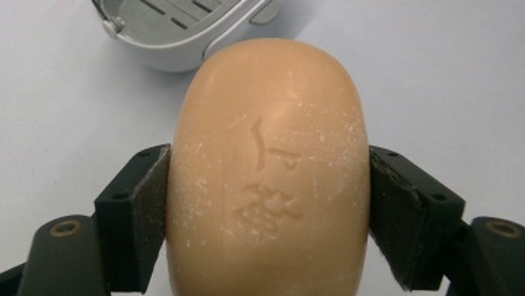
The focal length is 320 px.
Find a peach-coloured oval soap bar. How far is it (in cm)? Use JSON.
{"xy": [269, 178], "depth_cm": 7.9}
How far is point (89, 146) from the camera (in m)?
0.196
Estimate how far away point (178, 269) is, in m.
0.086
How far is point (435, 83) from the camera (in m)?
0.210
